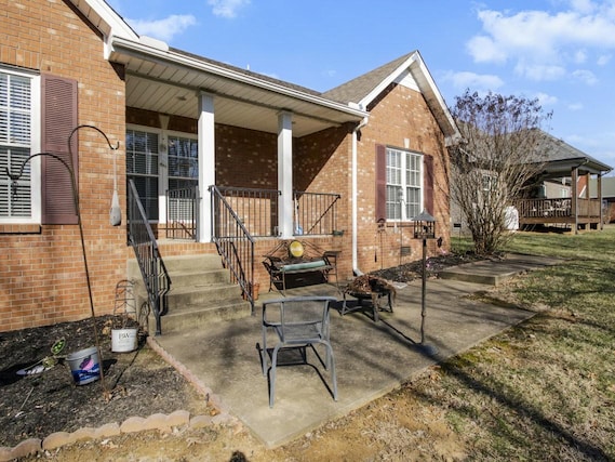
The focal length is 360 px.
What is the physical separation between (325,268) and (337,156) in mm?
3082

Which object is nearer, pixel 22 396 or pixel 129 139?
pixel 22 396

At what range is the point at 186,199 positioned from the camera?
834cm

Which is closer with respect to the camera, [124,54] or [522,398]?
[522,398]

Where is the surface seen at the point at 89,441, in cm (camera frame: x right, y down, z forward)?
(-150, 146, 255)

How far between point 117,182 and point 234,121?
12.7ft

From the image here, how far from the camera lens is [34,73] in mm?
4929

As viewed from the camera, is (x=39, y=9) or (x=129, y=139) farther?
(x=129, y=139)

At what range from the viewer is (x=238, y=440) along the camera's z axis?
250 cm

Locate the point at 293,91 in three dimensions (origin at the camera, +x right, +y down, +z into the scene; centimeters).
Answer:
(-26, -267, 692)

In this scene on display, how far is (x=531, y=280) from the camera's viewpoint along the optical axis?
7.47m

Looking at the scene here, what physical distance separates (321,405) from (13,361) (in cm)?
336

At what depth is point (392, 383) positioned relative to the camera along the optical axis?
126 inches

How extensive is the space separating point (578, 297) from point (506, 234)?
463cm

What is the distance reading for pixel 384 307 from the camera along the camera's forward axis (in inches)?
228

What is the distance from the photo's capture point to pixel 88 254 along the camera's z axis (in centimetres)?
522

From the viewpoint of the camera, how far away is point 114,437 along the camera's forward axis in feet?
8.52

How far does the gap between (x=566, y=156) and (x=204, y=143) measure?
1854 cm

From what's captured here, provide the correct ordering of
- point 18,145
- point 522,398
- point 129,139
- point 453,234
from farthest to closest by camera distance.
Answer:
1. point 453,234
2. point 129,139
3. point 18,145
4. point 522,398

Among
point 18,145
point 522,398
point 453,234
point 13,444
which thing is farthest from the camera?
point 453,234

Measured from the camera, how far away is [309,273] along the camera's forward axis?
787cm

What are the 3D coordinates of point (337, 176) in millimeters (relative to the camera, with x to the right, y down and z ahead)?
(747, -1316, 8760)

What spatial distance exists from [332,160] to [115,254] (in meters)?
5.37
